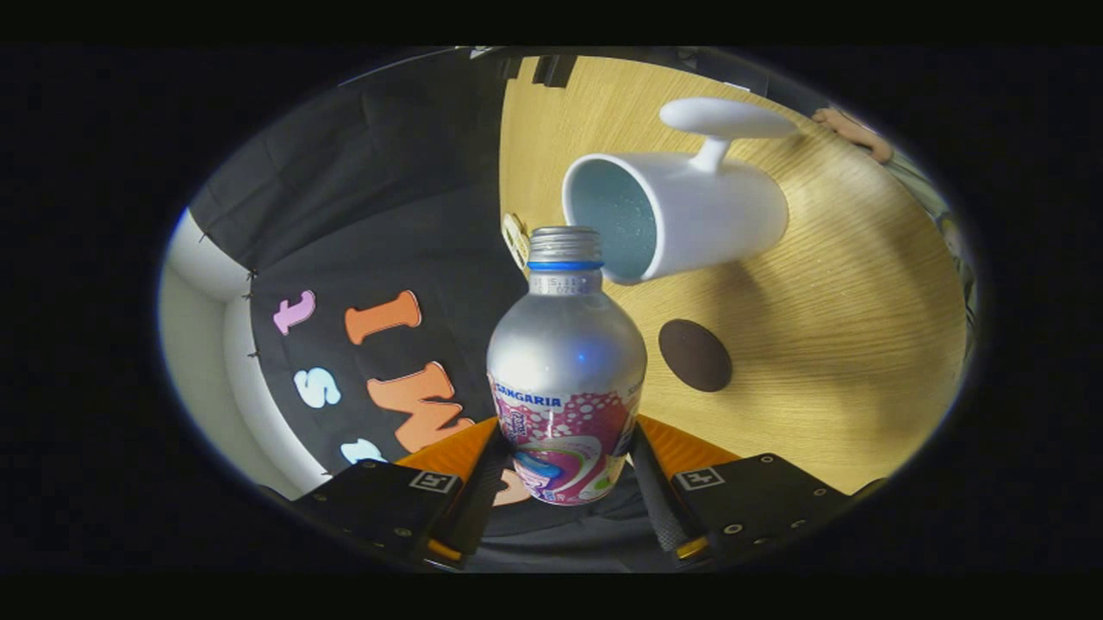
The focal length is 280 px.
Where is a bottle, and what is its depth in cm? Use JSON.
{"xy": [569, 351], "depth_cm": 9.0}
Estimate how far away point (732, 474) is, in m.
0.064
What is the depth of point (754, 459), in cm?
6.8
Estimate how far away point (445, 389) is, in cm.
62.3
